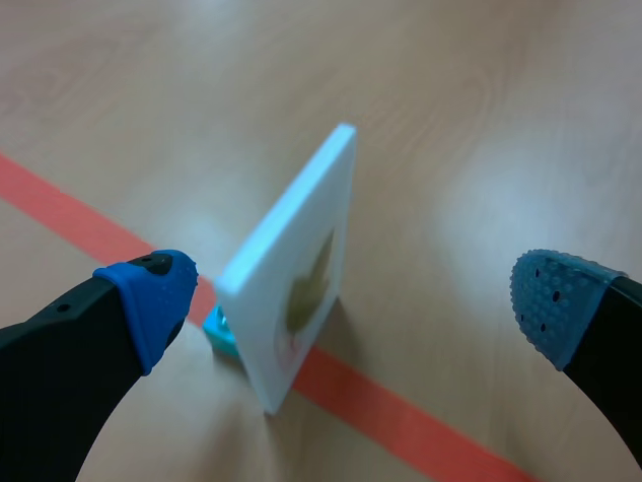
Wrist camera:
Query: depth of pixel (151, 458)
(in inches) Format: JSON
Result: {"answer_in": 5.4}
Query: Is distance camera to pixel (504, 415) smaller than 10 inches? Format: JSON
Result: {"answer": true}
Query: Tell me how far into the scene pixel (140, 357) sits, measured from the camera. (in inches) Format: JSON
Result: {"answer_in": 3.6}
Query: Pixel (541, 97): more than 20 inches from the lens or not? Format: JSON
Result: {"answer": false}
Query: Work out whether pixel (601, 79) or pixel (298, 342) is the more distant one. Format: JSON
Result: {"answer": "pixel (601, 79)"}
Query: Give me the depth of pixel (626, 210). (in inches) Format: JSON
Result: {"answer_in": 8.7}
